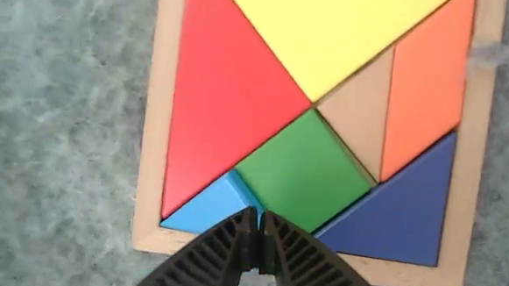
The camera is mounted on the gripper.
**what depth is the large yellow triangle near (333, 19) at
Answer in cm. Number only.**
15.0

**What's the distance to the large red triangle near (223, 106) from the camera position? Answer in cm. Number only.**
15.4

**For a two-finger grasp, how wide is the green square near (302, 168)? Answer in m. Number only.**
0.039

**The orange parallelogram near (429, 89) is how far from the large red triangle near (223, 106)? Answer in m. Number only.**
0.079

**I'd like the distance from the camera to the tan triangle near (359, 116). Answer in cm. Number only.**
15.1

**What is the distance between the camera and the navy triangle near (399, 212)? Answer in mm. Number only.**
151

